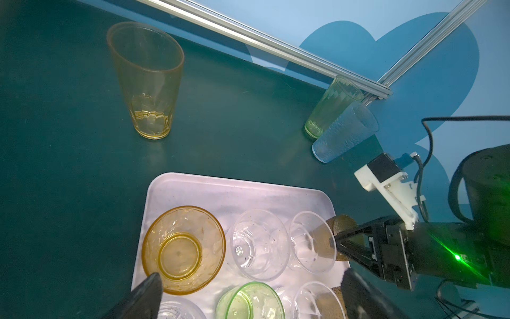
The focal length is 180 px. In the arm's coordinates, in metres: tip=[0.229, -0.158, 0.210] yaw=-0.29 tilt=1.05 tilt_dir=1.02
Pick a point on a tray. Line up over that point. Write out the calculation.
Tray: pixel (227, 197)
Where the gripper would land: (206, 283)
Error right in the picture ≈ 0.042 m
Error up in the picture ≈ 0.124 m
Picture right, in the arm's axes = (cos(yaw), sin(yaw)) = (cos(-0.29), sin(-0.29)) = (0.958, -0.286)
Picture up, in the arm's axes = (-sin(yaw), cos(yaw)) = (0.286, 0.958)
Move = error right * picture right + error up * picture up = 0.042 * (0.958, -0.286) + 0.124 * (0.286, 0.958) = (0.076, 0.107) m
Goal = tip + move = (0.229, -0.158) + (0.076, 0.107) = (0.305, -0.051) m
Distance to move = sqrt(0.076^2 + 0.107^2) = 0.131 m
Lined up to begin with (within 0.02 m)? 0.131 >= 0.02, so no
